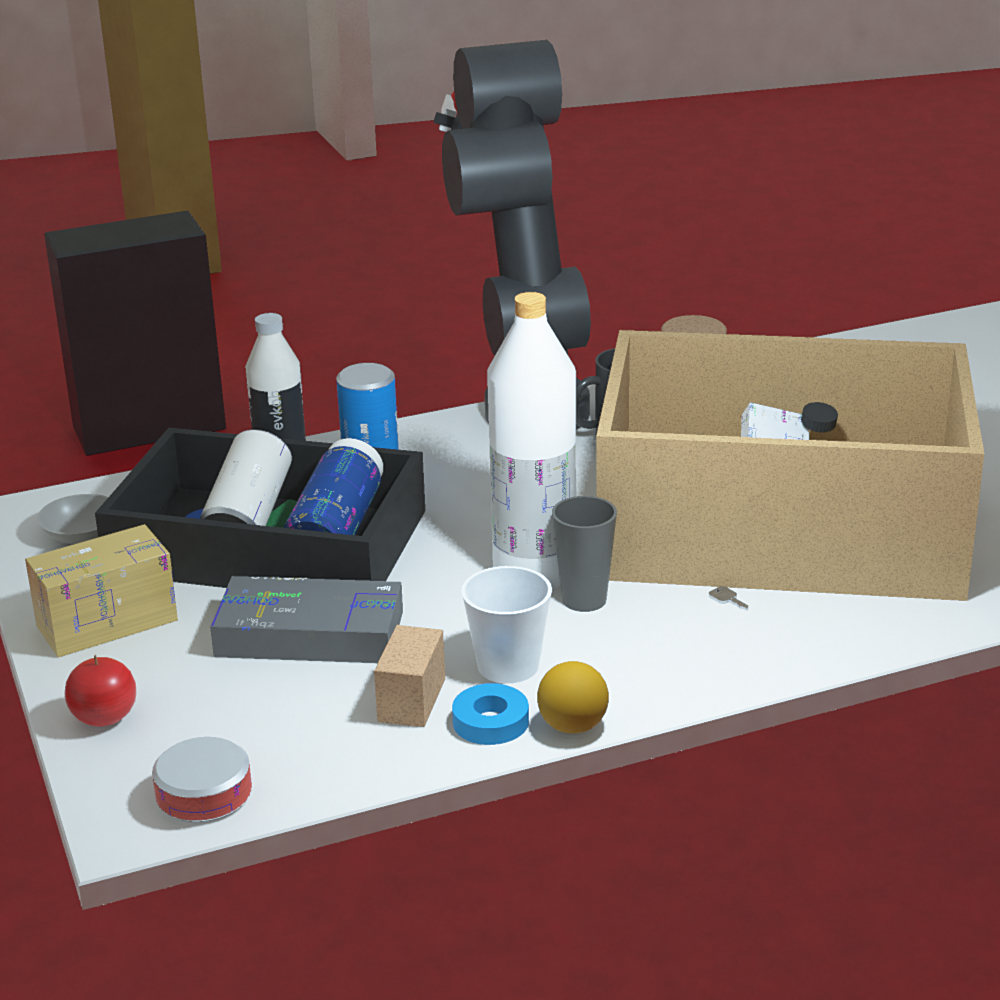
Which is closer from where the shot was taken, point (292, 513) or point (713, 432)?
point (292, 513)

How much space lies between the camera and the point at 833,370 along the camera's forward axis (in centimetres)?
208.2

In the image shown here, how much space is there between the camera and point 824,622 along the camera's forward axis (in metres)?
1.888

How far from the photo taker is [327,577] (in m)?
1.933

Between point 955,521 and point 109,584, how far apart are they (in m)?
0.843

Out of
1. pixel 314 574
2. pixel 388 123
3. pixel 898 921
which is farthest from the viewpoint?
pixel 388 123

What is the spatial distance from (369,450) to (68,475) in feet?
5.305

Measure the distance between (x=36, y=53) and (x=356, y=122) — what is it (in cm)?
86.9

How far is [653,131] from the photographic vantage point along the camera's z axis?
517.9cm

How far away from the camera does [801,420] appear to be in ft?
6.765

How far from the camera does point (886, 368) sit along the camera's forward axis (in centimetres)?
207.2

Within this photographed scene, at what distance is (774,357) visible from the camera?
6.839 feet

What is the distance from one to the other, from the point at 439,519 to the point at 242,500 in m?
0.245

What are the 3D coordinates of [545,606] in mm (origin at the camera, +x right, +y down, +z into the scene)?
(43, 101, 1776)

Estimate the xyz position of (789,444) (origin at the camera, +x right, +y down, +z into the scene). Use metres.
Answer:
(0.287, -0.055, 1.860)

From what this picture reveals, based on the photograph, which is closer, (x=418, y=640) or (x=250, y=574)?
(x=418, y=640)

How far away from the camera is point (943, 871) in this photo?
8.147ft
